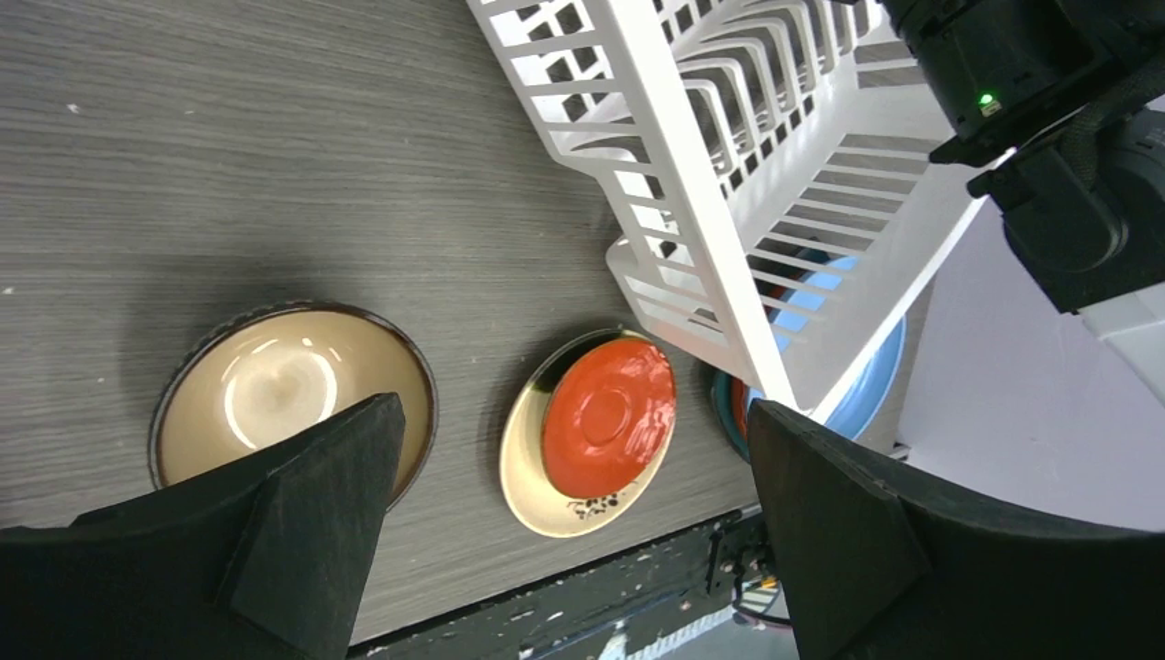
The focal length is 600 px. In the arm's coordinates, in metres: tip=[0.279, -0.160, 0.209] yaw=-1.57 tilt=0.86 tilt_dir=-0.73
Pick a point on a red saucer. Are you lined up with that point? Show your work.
Red saucer: pixel (613, 402)
Going straight down, the gripper lands at: (337, 288)
Offset right in the picture ≈ 0.170 m
Offset up in the picture ≈ -0.098 m
Picture right, in the arm's axes = (cos(yaw), sin(yaw)) = (cos(-1.57), sin(-1.57)) = (0.001, -1.000)
Picture up, in the arm's axes = (-sin(yaw), cos(yaw)) = (1.000, 0.001)
Move = offset right × picture right + offset up × picture up = 0.170 × (0.001, -1.000) + (-0.098) × (1.000, 0.001) = (-0.098, -0.170) m
Goal = tip + move = (0.279, -0.160) + (-0.098, -0.170) = (0.181, -0.330) m
Distance to move = √((-0.098)² + (-0.170)²) = 0.196 m
Lined up (within 0.02 m)? 0.196 ≥ 0.02, so no
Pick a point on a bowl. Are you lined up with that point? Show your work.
Bowl: pixel (297, 358)
Going straight down, the gripper lands at: (337, 288)
Offset right in the picture ≈ -0.024 m
Offset up in the picture ≈ -0.029 m
Picture right, in the arm's axes = (cos(yaw), sin(yaw)) = (cos(-1.57), sin(-1.57)) = (0.001, -1.000)
Picture up, in the arm's axes = (-sin(yaw), cos(yaw)) = (1.000, 0.001)
Move = offset right × picture right + offset up × picture up = -0.024 × (0.001, -1.000) + (-0.029) × (1.000, 0.001) = (-0.029, 0.024) m
Goal = tip + move = (0.279, -0.160) + (-0.029, 0.024) = (0.250, -0.136) m
Distance to move = √((-0.029)² + 0.024²) = 0.038 m
Lined up (within 0.02 m)? 0.038 ≥ 0.02, so no
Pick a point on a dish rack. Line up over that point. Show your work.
Dish rack: pixel (746, 117)
Going straight down, the gripper lands at: (337, 288)
Offset right in the picture ≈ 0.232 m
Offset up in the picture ≈ 0.088 m
Picture right, in the arm's axes = (cos(yaw), sin(yaw)) = (cos(-1.57), sin(-1.57)) = (0.001, -1.000)
Picture up, in the arm's axes = (-sin(yaw), cos(yaw)) = (1.000, 0.001)
Move = offset right × picture right + offset up × picture up = 0.232 × (0.001, -1.000) + 0.088 × (1.000, 0.001) = (0.088, -0.232) m
Goal = tip + move = (0.279, -0.160) + (0.088, -0.232) = (0.367, -0.392) m
Distance to move = √(0.088² + (-0.232)²) = 0.248 m
Already lined up (within 0.02 m)? 0.248 ≥ 0.02, so no
